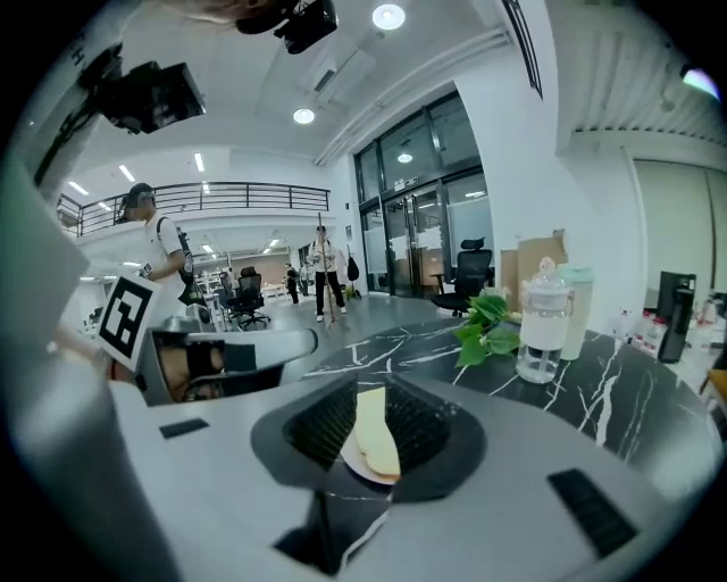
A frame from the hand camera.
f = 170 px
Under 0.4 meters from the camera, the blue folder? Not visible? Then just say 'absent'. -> absent
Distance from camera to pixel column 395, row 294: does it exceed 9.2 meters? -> Nope
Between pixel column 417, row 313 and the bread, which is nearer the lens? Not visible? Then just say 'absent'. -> The bread
